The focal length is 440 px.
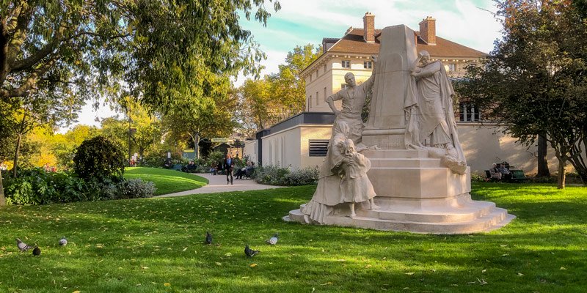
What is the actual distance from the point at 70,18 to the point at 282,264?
7.19 meters

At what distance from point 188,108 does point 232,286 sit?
9.54 m

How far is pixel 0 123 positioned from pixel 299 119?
15.6 metres

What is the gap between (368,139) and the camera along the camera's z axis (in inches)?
428

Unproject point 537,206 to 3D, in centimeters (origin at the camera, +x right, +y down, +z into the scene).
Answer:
(673, 165, 1215)

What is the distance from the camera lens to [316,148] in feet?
88.1

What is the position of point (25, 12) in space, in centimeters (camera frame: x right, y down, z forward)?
(-640, -319, 1051)

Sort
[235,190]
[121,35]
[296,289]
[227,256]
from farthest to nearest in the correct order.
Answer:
[235,190], [121,35], [227,256], [296,289]

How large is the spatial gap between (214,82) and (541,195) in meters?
11.3

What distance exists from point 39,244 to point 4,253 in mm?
808

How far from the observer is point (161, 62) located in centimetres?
929

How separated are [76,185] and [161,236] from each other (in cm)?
1003

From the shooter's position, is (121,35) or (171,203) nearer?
(121,35)

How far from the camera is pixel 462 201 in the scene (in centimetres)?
1009

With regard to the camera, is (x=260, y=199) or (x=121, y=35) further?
(x=260, y=199)

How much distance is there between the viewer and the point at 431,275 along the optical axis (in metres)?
5.13

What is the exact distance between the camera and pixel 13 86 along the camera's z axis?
54.7 feet

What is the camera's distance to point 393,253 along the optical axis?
629 centimetres

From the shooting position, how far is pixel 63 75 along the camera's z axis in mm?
15031

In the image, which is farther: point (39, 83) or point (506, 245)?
point (39, 83)

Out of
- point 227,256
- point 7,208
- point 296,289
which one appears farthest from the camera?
point 7,208

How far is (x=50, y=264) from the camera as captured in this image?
5746mm

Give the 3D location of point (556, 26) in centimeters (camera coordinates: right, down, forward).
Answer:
(979, -449, 1641)
